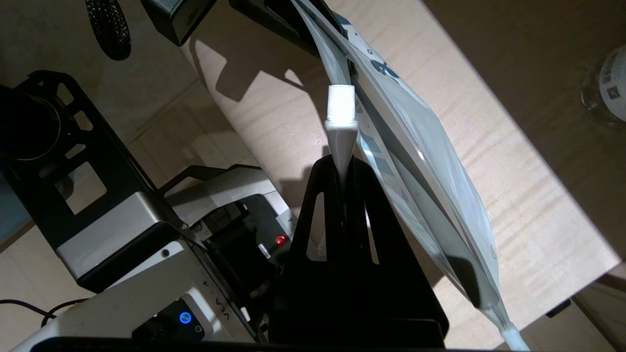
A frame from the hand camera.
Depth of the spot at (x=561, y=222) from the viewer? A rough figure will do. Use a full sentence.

The spot at (x=561, y=222) appears at a camera distance of 27 centimetres.

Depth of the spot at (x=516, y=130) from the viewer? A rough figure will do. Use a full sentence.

The spot at (x=516, y=130) appears at a camera distance of 28 centimetres.

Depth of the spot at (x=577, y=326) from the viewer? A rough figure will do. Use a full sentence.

The spot at (x=577, y=326) appears at a camera distance of 96 centimetres.

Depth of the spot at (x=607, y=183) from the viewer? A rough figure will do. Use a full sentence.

The spot at (x=607, y=183) appears at a camera distance of 27 centimetres.

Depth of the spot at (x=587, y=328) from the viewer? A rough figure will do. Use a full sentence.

The spot at (x=587, y=328) appears at a camera distance of 95 centimetres.

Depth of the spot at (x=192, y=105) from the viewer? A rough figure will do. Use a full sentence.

The spot at (x=192, y=105) appears at a camera distance of 110 centimetres.

